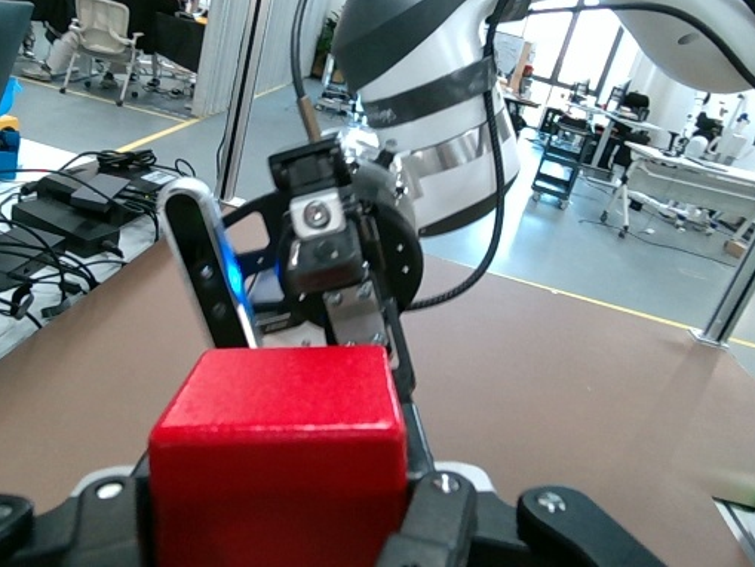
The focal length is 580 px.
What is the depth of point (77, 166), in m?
1.274
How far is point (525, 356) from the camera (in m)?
1.044
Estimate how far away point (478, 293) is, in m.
1.268
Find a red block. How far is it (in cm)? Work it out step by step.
Pixel: (278, 444)
Opposite edges: (150, 457), (405, 457)
Size in the image = 405 − 150 = 255 px
Actual size ≈ 5.2 cm
Distance from the camera = focal length × actual size ÷ size in the image = 580 × 5.2 ÷ 255 = 11.8 cm
